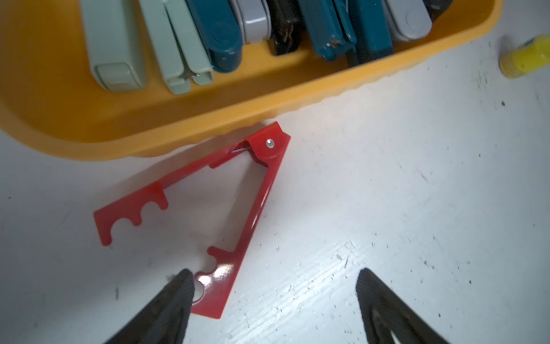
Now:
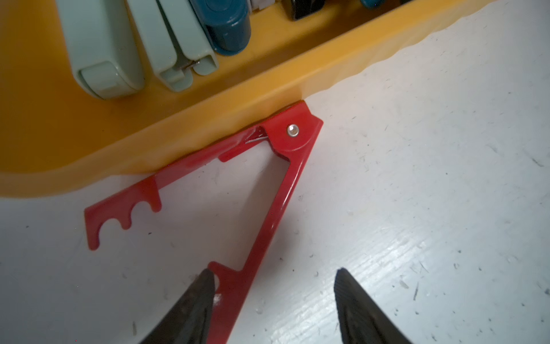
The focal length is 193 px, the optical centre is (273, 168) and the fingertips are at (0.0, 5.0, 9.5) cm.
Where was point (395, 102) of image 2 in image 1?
[341, 126]
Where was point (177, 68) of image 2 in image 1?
[180, 77]
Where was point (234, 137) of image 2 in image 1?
[224, 145]
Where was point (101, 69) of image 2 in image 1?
[116, 67]
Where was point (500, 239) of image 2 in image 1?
[400, 226]
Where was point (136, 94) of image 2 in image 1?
[138, 90]
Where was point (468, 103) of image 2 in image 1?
[387, 133]
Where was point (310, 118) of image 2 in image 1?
[282, 134]
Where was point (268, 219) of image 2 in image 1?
[253, 211]
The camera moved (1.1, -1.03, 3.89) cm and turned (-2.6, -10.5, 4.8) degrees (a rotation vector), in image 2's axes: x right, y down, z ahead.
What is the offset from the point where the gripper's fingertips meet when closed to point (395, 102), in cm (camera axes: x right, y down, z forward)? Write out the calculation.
Same point in image 1: (341, 126)
Lens distortion: small
Without the rotation = (341, 126) rotated by (2.6, 10.5, -4.8) degrees = (380, 105)
Shift in x = 380 − 395 = -15 px
Pixels from centre = 380 − 273 = 107 px
Depth = (focal length × move right − pixels from centre × move ahead) / shift = (193 × 1.1 − 107 × 3.89) / (-15) = (212.3 − 416.23) / (-15) = -203.93 / (-15) = 13.6 cm
Right of the camera ≈ 8.6 cm
Down from the camera ≈ -4.3 cm
Offset = (right, down, depth) − fingertips = (8.6, -4.3, 13.6) − (0.0, 5.0, 9.5) = (8.6, -9.3, 4.1) cm
Between the fingers? no
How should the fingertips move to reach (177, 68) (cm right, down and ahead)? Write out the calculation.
Same point in image 1: (180, 77)
Lens distortion: small
Without the rotation = (180, 77) rotated by (2.6, 10.5, -4.8) degrees = (212, 79)
Shift in x = 212 − 177 = 35 px
Pixels from centre = 212 − 273 = -61 px
Depth = (focal length × move right − pixels from centre × move ahead) / shift = (193 × 1.1 − (-61) × 3.89) / 35 = (212.3 − (-237.29)) / 35 = 449.59 / 35 = 12.8 cm
Right of the camera ≈ -6.4 cm
Down from the camera ≈ -6.2 cm
Offset = (right, down, depth) − fingertips = (-6.4, -6.2, 12.8) − (0.0, 5.0, 9.5) = (-6.4, -11.2, 3.3) cm
Between the fingers? no
